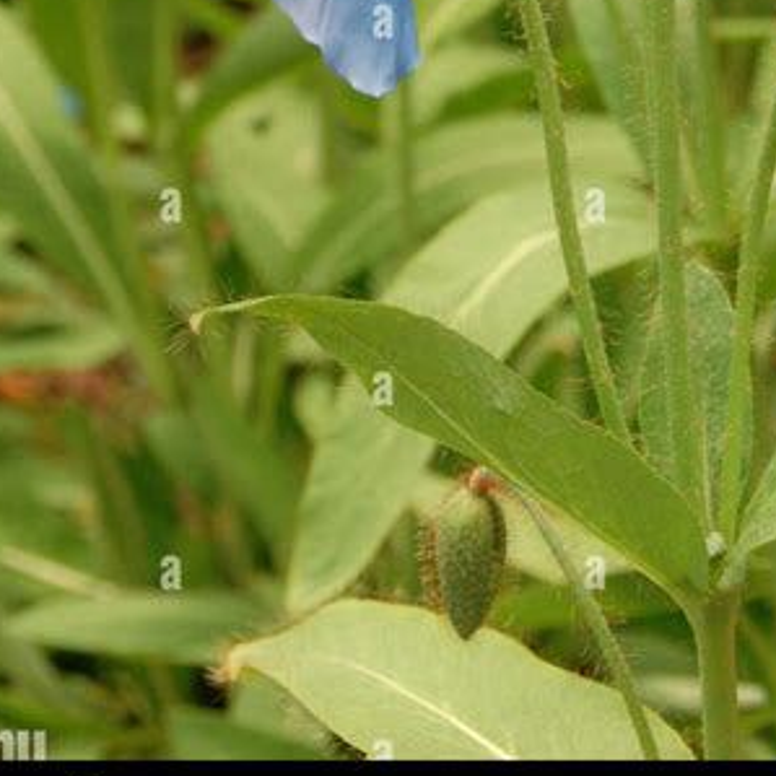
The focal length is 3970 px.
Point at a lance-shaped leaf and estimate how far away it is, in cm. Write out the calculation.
Pixel: (504, 429)
Opposite edges: (276, 294), (707, 564)
Size in pixels = √((707 - 276)² + (564 - 294)²) = 509 px
Actual size ≈ 7.8 cm
Depth = focal length · actual size / size in pixels = 3970 · 7.8 / 509 = 60.8 cm
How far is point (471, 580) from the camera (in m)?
0.65
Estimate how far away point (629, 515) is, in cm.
61.5
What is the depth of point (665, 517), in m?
0.61
